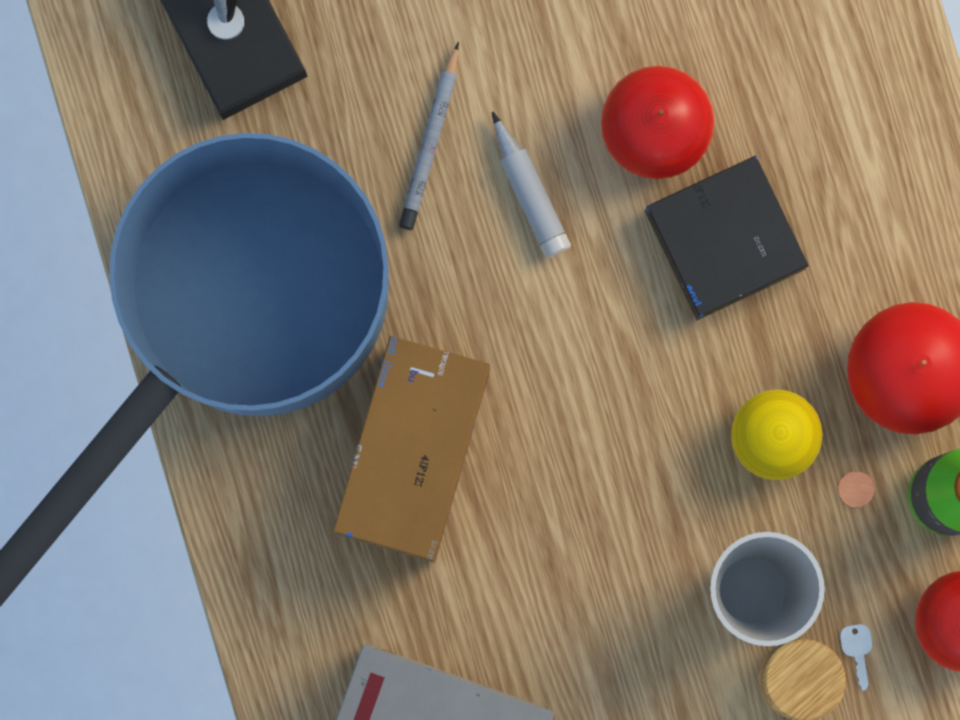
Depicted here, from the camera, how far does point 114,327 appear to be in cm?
286.8

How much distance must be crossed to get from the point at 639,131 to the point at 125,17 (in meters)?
0.34

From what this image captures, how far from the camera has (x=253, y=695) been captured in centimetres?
198.4

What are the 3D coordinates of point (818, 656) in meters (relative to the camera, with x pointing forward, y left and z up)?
(1.946, -0.210, -0.184)

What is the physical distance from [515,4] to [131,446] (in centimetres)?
38.4

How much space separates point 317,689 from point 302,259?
273 millimetres

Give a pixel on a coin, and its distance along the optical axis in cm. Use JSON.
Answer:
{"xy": [856, 489], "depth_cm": 199.2}

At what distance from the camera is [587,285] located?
2.00 meters

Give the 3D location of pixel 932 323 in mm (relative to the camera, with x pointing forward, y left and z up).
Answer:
(1933, -279, 22)

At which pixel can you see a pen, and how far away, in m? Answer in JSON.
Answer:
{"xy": [429, 143], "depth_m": 2.002}

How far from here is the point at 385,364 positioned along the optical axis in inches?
75.89

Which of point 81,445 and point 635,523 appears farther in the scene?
point 81,445

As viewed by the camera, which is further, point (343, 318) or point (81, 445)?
point (81, 445)

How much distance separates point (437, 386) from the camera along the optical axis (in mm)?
1926

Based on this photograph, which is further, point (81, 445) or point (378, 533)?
point (81, 445)

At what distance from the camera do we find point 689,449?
6.549 ft

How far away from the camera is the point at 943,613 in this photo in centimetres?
193.3

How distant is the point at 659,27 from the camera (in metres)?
2.02

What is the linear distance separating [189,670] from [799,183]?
1.03 meters
